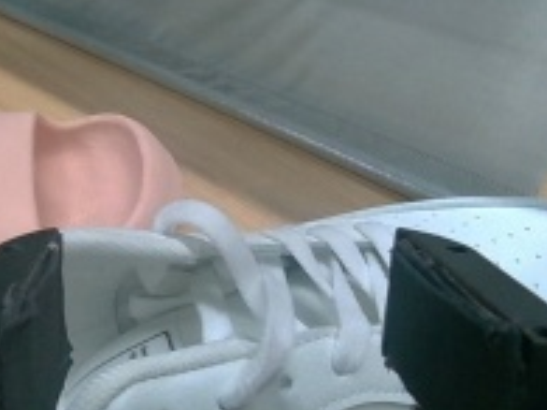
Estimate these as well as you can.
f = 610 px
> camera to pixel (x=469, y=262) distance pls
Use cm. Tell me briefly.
Looking through the camera, pixel (x=469, y=262) is about 9.4cm away.
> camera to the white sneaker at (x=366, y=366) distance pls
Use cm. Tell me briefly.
Looking through the camera, the white sneaker at (x=366, y=366) is about 14.8cm away.
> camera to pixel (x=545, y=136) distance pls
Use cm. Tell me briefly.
Looking through the camera, pixel (x=545, y=136) is about 32.1cm away.
